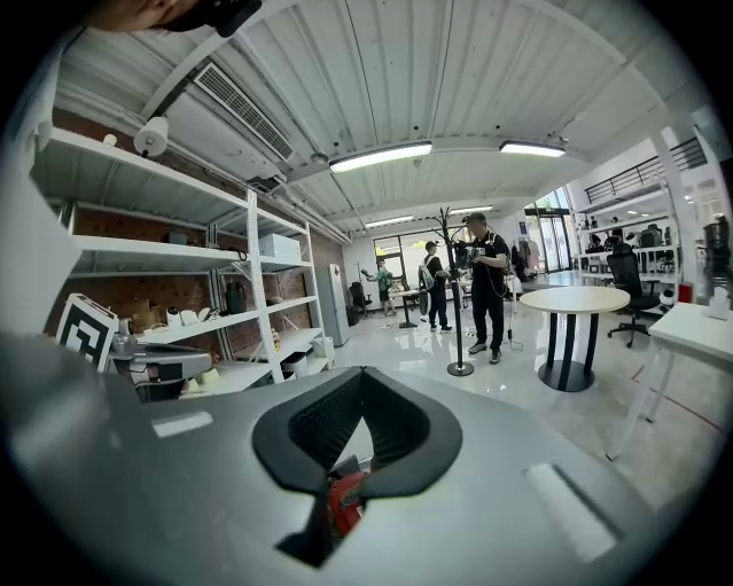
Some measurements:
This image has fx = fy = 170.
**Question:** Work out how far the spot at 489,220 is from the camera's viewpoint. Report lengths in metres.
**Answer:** 4.375 metres.

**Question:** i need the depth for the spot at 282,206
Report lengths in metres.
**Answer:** 2.235 metres.

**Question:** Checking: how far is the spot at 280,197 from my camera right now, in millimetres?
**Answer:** 2068 millimetres.

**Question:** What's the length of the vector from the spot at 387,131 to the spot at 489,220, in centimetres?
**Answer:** 449.0 centimetres.

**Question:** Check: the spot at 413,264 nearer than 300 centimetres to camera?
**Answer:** No.

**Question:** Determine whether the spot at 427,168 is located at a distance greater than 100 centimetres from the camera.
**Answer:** Yes.

